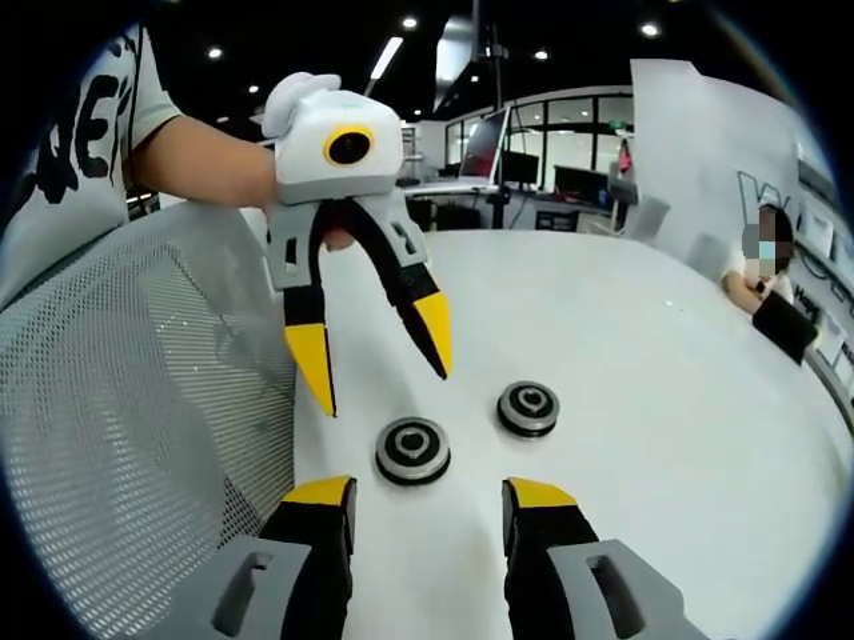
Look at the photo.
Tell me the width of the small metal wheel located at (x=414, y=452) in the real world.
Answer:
It's about 0.041 m across.
